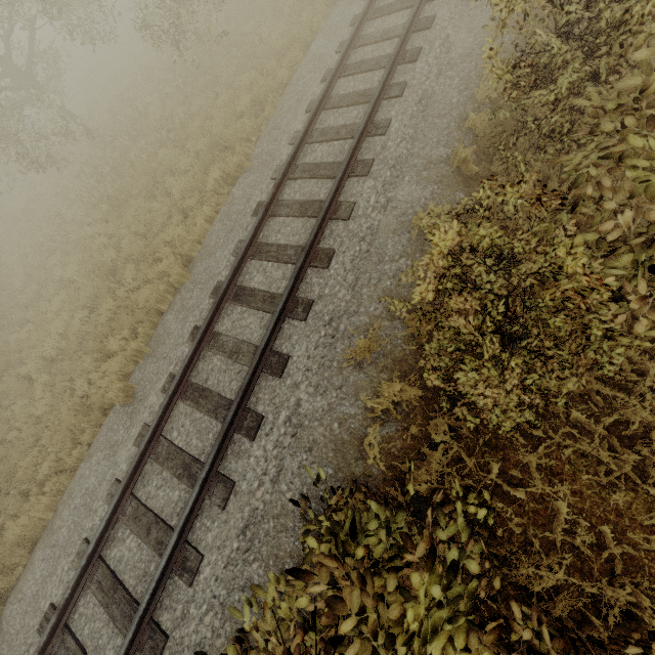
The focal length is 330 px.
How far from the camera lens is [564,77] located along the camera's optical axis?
3607 mm

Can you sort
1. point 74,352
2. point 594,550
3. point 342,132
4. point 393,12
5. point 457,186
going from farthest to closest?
point 74,352 → point 393,12 → point 342,132 → point 457,186 → point 594,550

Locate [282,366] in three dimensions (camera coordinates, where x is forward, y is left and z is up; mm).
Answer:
(5344, 726, -643)

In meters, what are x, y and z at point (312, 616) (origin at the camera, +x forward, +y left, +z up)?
(3.37, 0.15, -2.97)

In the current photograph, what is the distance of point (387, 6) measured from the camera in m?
8.31

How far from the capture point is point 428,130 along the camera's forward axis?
20.8 feet

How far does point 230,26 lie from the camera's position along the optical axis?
13625mm

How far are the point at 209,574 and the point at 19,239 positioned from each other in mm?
15760

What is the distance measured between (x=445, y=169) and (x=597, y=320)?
15.2ft

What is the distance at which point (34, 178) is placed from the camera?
650 inches

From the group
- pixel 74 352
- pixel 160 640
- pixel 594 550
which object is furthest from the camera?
pixel 74 352

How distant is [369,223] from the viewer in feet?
19.4

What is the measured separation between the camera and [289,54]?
9.71 meters

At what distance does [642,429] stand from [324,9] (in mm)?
13336

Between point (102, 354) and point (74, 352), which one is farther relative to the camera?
point (74, 352)

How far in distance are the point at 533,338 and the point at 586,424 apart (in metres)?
2.56

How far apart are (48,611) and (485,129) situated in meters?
11.0

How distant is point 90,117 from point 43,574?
66.5 ft

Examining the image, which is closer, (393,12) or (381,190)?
(381,190)

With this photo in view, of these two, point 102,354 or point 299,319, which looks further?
point 102,354

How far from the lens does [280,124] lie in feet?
28.4

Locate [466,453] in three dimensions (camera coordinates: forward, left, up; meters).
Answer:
(4.45, -1.88, -1.72)

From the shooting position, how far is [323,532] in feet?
8.96
